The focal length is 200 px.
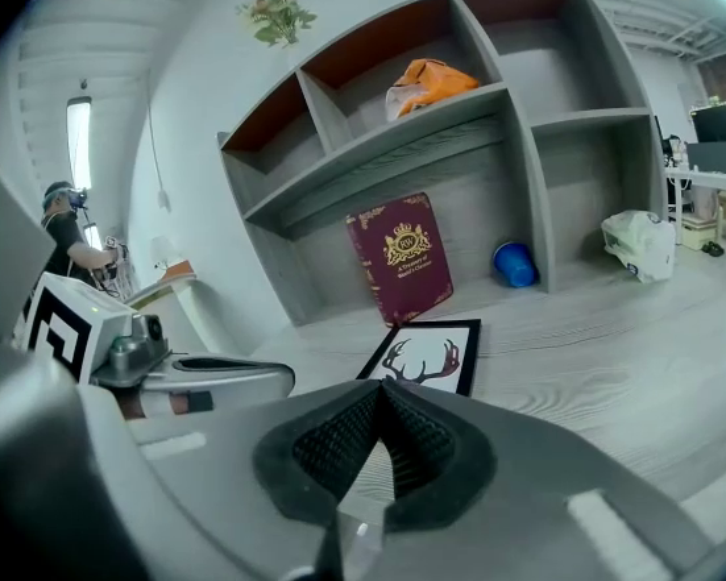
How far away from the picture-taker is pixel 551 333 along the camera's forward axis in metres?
0.190

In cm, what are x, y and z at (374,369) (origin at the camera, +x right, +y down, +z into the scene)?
(1.6, 11.4, 27.5)

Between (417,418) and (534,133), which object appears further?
(534,133)

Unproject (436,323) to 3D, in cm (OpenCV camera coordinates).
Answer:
(12.2, 5.5, 31.3)

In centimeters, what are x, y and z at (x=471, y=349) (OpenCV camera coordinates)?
(13.7, 7.7, 22.7)

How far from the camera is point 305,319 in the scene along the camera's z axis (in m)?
0.601

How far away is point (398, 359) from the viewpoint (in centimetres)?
27.7

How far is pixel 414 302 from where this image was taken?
37.1cm

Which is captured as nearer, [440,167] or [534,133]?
[534,133]

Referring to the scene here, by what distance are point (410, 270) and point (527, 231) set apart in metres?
0.248

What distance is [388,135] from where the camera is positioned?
10.76 inches

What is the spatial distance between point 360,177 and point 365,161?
1.63 inches

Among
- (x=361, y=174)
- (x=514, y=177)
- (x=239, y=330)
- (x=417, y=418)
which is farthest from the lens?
(x=239, y=330)

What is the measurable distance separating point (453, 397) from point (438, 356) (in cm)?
18.6

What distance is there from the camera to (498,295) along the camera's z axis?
321 millimetres

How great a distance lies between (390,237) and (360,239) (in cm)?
5.4

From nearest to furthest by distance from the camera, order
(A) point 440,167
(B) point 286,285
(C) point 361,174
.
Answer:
(A) point 440,167 < (C) point 361,174 < (B) point 286,285

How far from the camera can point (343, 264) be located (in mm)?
561

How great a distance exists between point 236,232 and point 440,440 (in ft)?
2.948

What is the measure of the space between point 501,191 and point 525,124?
0.162 meters

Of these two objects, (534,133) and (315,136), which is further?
(315,136)

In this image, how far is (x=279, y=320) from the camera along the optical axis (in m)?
0.835

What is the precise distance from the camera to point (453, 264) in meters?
0.427
